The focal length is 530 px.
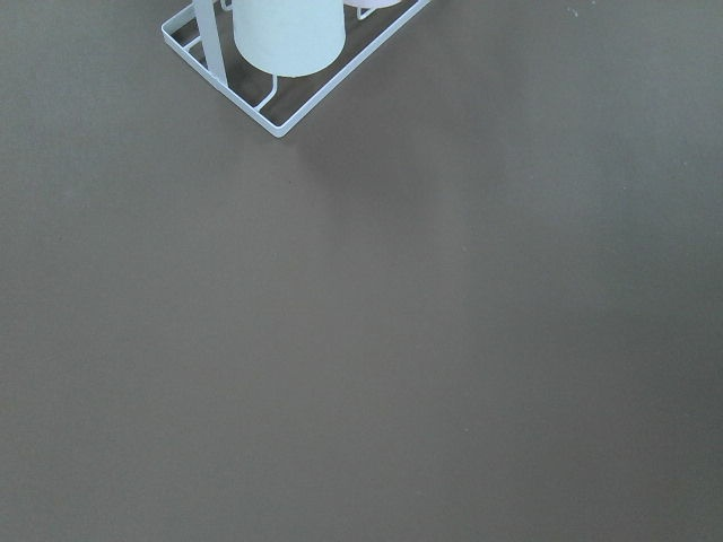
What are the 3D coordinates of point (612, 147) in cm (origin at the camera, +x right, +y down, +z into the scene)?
(22.0, -11.1, 46.2)

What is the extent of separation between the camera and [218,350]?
1.207 ft

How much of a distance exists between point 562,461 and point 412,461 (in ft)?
0.36

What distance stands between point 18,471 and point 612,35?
599 mm

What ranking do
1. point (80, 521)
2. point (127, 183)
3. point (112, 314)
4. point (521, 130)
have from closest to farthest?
point (80, 521) < point (112, 314) < point (127, 183) < point (521, 130)

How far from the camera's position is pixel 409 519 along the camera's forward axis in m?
0.36

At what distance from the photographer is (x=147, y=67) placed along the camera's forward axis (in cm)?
41.9

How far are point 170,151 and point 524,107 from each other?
300 mm

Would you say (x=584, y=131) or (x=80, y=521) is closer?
(x=80, y=521)

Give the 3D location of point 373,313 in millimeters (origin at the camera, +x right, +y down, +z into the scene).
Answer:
(8, 29, 391)

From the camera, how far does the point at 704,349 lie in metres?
0.42

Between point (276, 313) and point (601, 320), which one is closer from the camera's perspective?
point (276, 313)

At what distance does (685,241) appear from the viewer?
446 millimetres

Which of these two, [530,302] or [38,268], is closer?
[38,268]

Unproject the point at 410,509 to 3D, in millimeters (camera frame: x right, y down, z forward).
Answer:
(33, 161, 357)

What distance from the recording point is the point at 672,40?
1.661 feet

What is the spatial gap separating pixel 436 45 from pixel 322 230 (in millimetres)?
204

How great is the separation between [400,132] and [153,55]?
209 mm

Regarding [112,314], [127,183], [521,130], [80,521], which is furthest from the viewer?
[521,130]

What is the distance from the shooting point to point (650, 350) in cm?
41.4

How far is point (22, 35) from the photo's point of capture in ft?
1.35

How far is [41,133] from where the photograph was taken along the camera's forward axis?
39.2 centimetres

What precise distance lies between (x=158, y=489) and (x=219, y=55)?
0.995 feet
